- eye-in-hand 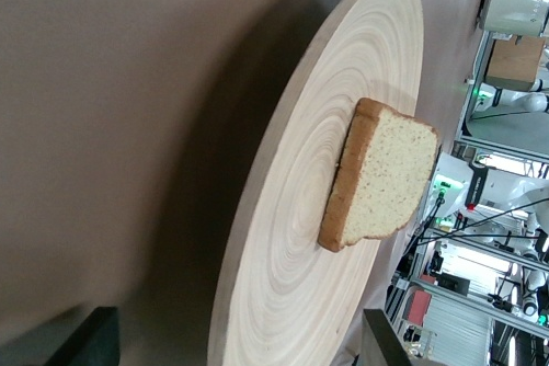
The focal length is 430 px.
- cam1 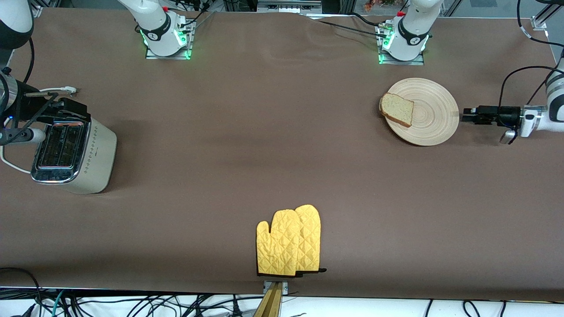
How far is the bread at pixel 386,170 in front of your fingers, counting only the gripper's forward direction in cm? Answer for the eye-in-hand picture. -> About 16.0 cm.
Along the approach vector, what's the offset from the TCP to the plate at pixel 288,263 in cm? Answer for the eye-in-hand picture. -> The plate at pixel 288,263 is 10.6 cm ahead.
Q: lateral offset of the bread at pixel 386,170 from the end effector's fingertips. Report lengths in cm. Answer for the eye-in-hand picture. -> Roughly 9.9 cm to the right.
